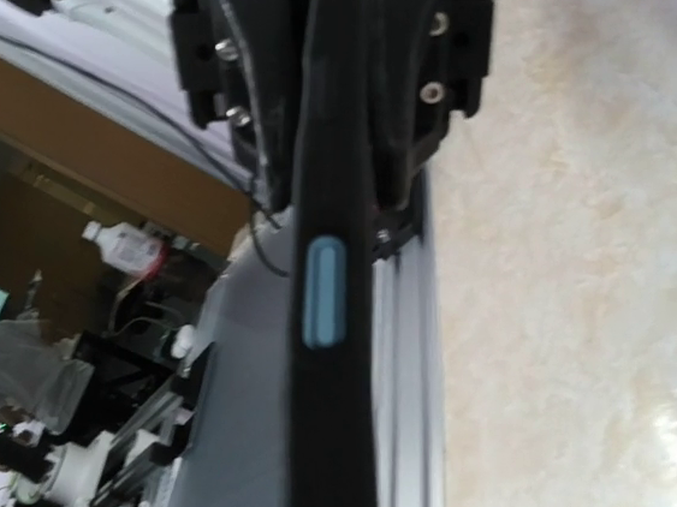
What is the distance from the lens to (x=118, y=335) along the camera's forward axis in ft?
11.444

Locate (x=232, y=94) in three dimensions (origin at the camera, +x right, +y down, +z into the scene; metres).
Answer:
(-0.031, -0.047, 0.178)

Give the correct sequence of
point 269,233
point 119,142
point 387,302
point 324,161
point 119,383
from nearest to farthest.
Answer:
point 324,161
point 387,302
point 269,233
point 119,142
point 119,383

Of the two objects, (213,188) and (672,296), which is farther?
(213,188)

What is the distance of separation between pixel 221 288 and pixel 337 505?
0.910 m

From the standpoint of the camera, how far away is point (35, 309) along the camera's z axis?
10.692 feet

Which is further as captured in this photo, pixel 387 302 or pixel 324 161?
pixel 387 302

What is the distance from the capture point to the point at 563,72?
0.432 meters

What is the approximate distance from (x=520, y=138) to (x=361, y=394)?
0.402 meters

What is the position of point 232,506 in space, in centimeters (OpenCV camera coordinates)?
(-9.8, 23.7, 54.4)

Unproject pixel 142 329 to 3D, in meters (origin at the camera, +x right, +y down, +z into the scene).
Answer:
(-1.134, 0.441, 3.433)

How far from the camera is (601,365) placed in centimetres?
28.1

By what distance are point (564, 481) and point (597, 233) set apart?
0.449 ft

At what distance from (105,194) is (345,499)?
5.719 ft

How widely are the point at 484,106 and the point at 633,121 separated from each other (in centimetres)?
18.6

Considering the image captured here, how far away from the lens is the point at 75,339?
3.099 metres

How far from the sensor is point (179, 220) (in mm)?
1734

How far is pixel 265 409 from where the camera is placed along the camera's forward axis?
59.0 centimetres

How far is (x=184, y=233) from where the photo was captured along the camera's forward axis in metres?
1.745

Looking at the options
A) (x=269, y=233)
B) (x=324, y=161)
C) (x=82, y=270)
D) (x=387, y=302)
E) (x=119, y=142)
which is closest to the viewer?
(x=324, y=161)

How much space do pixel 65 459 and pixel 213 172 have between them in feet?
1.823

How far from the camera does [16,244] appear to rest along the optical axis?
4.968m

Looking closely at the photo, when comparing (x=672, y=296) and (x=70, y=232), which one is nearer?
(x=672, y=296)
